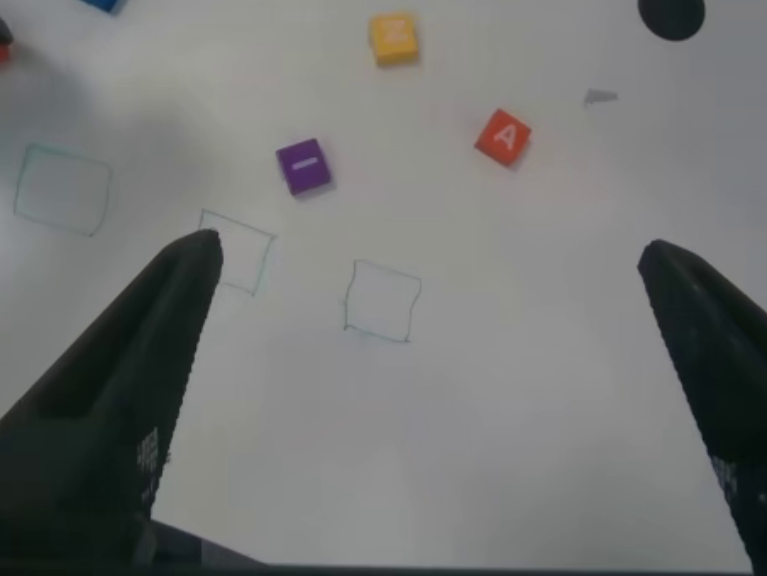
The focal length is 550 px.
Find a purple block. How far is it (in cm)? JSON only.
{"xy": [302, 161], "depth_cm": 37.6}
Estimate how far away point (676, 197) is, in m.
0.430
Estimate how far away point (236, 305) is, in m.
0.378
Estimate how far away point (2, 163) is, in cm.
36.4
